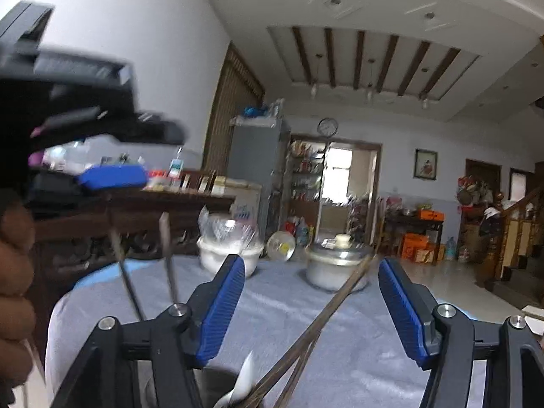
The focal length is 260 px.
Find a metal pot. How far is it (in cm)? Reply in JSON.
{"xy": [331, 258], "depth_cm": 62.3}
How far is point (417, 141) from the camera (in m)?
4.670
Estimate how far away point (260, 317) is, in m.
0.437
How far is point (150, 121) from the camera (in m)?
0.129
